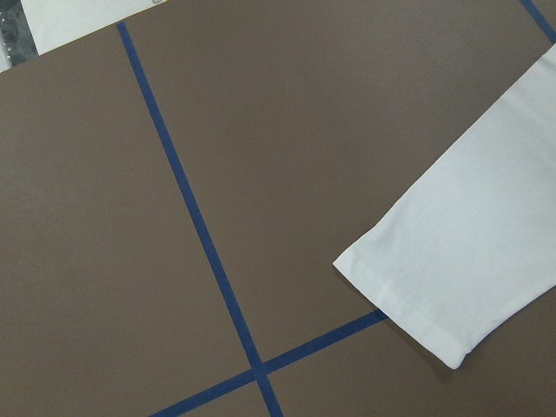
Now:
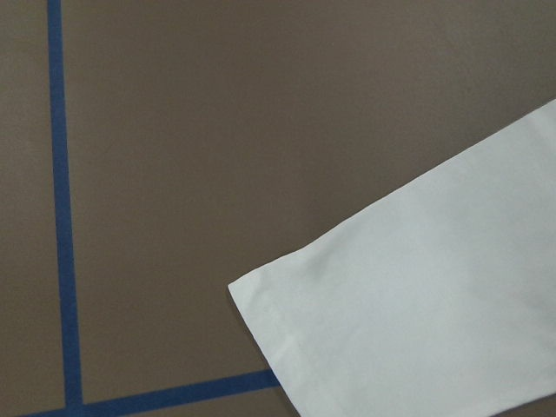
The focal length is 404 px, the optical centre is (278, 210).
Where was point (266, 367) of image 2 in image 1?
[374, 309]
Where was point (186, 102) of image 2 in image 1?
[266, 149]
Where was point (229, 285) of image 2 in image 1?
[333, 262]
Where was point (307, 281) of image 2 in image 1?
[384, 246]
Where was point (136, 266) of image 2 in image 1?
[268, 265]
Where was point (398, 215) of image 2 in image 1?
[432, 187]
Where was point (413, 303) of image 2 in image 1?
[459, 242]
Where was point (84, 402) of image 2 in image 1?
[262, 361]
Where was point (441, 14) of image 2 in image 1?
[422, 42]
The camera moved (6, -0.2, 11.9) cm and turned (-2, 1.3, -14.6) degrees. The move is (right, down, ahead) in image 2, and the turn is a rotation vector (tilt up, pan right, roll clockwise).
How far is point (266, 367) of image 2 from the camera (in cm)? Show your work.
In image 1: (374, 309)
Lens distortion: small
Corrected for the turn = (374, 309) rotated by (2, -1.3, 14.6) degrees = (338, 313)
Disparity in x = 338 - 266 = 72 px
Pixels from centre = 338 - 278 = 60 px
Depth = (focal length * move right - pixels from centre * move ahead) / disparity = (404 * 6 - 60 * 11.9) / 72 = (2424 - 714) / 72 = 1710 / 72 = 23.8 cm
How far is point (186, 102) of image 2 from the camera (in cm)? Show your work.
In image 1: (266, 149)
Lens distortion: small
Corrected for the turn = (266, 149) rotated by (2, -1.3, 14.6) degrees = (274, 132)
Disparity in x = 274 - 186 = 88 px
Pixels from centre = 274 - 278 = -4 px
Depth = (focal length * move right - pixels from centre * move ahead) / disparity = (404 * 6 - (-4) * 11.9) / 88 = (2424 - (-47.6)) / 88 = 2471.6 / 88 = 28.1 cm
